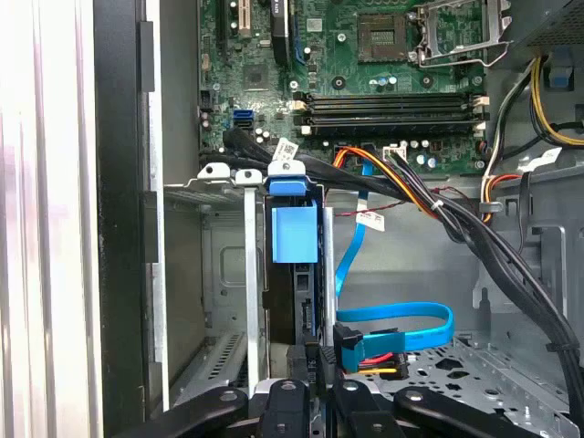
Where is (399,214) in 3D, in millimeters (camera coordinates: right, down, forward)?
(101, -9, 336)

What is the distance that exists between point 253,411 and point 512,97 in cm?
33.1

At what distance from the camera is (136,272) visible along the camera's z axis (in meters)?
0.166

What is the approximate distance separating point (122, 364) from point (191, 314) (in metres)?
0.126

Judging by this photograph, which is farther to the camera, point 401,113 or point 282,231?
point 401,113

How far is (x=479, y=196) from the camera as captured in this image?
30.7 centimetres

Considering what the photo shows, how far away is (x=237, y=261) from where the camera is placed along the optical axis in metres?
0.327

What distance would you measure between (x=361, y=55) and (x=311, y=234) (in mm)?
227

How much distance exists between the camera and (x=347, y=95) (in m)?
0.312

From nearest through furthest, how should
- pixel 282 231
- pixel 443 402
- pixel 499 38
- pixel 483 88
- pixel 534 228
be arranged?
pixel 443 402 < pixel 282 231 < pixel 534 228 < pixel 499 38 < pixel 483 88

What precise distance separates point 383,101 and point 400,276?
0.518 feet

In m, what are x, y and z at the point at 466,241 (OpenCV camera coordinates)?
(0.121, 0.012, 0.248)

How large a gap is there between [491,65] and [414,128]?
3.37 inches

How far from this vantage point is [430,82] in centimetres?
31.7

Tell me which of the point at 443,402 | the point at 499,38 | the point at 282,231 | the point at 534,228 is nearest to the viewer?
the point at 443,402

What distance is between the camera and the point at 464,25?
31.0 cm

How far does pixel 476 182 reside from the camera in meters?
0.311

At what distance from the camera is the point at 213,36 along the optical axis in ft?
1.051

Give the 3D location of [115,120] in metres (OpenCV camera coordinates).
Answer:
(-0.081, -0.048, 0.166)

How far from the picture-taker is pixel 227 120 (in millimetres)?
310

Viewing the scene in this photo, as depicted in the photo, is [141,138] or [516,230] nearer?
[141,138]

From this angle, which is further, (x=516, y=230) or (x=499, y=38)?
(x=499, y=38)

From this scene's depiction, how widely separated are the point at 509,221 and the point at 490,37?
5.91 inches
